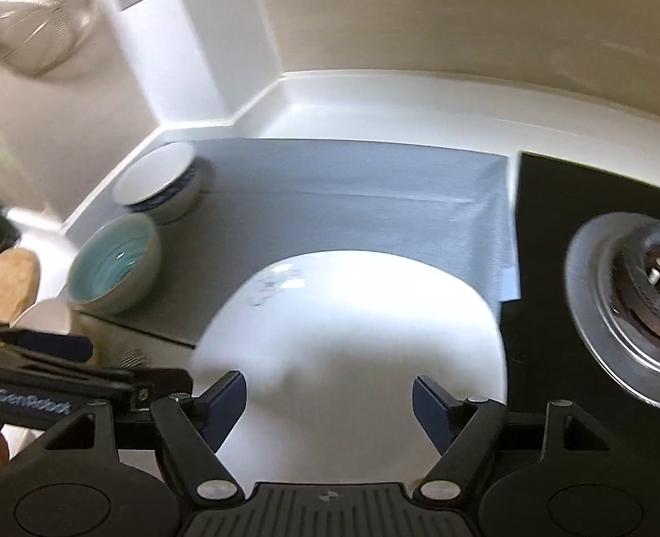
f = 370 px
Prompt: The white counter at <384, 103> is further than the spot at <508, 361> by how much?
A. 10.2 in
B. 19.5 in
Response: A.

Prompt: Can you see whether the spot at <230, 89> or the spot at <223, 282> is farther from the camera?
A. the spot at <230, 89>
B. the spot at <223, 282>
Response: A.

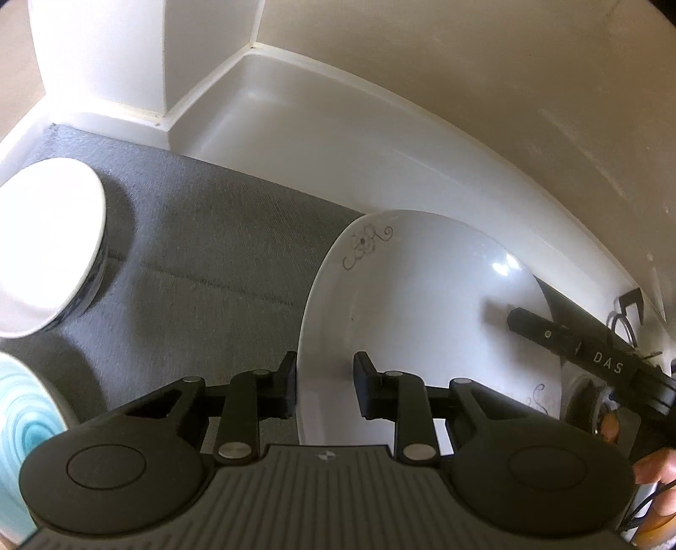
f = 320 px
Prompt: The spot at <96, 97> is further than the spot at <72, 166> by how much?
A. 0.6 in
B. 5.2 in
C. 1.2 in
D. 2.5 in
Response: D.

Prompt: Can you see whether the spot at <480, 53> or the spot at <563, 174> is farther from the camera?
A. the spot at <563, 174>
B. the spot at <480, 53>
Response: A.

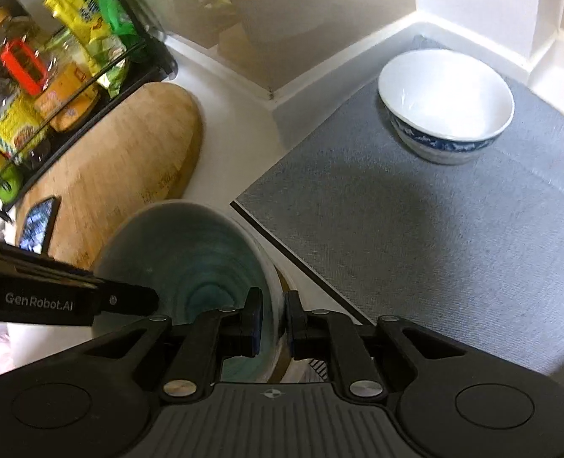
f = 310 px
Prompt: The spot at <292, 86> is further than the grey mat at <467, 235> by how much?
A. 2.2 in
B. 1.4 in
Response: A.

Prompt: Can you see whether the spot at <267, 243> or the spot at <131, 145> is farther from the camera?
A. the spot at <267, 243>
B. the spot at <131, 145>
Response: B.

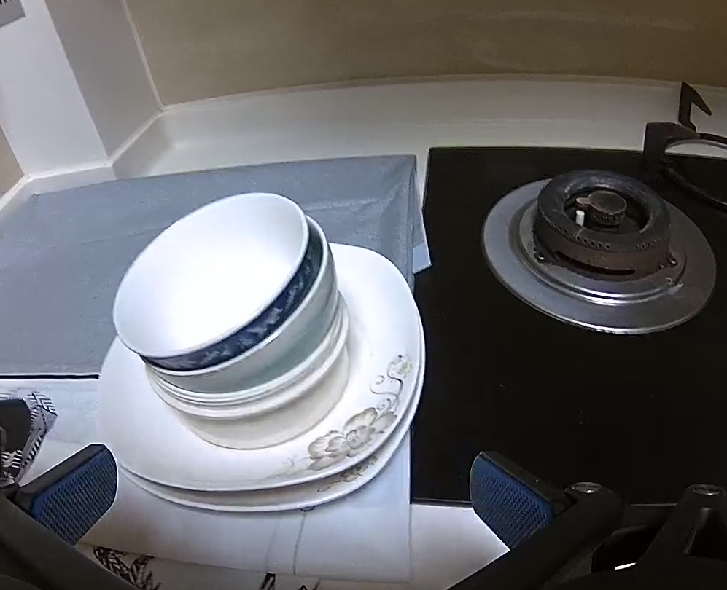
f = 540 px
Prompt: The spot at <337, 5> is further than the spot at <318, 232> by how much?
A. 7.4 in
B. 11.8 in
Response: B.

Prompt: Can you see whether the spot at <271, 181> or the black gas hob at <628, 310> is farther from the camera?
A. the black gas hob at <628, 310>
B. the spot at <271, 181>
Response: B.

